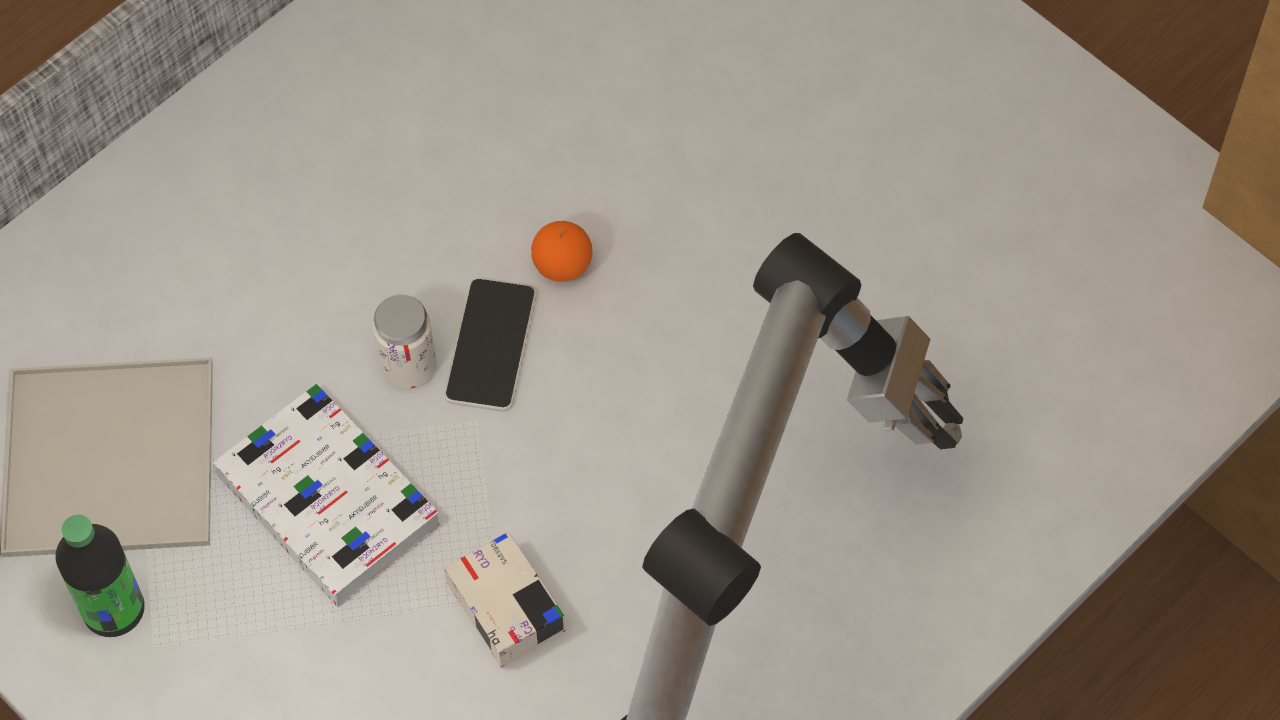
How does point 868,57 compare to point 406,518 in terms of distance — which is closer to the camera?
point 406,518

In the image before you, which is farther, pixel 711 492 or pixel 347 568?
pixel 347 568

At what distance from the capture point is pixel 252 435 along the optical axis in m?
2.978

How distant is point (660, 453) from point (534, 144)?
1.378 ft

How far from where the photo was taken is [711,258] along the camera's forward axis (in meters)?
3.114

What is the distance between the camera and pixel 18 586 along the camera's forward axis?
293.5 centimetres

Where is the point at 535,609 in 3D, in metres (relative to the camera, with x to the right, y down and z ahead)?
(-0.108, 0.258, 2.868)

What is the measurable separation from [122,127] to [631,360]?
0.658m

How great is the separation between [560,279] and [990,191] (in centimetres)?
50.2

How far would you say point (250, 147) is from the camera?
318.9cm

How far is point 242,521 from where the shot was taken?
296.7 cm

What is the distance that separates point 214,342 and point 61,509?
252 millimetres

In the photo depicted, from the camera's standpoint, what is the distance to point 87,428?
3018 mm

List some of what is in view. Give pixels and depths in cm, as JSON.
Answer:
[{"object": "bottle", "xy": [99, 577], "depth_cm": 278.2}, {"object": "box", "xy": [505, 599], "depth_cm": 287.4}]

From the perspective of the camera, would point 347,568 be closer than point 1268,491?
Yes

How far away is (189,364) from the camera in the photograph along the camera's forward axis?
10.013 feet

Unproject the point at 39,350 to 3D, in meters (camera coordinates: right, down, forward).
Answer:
(-0.663, -0.010, 3.068)

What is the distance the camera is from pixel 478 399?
3024 mm
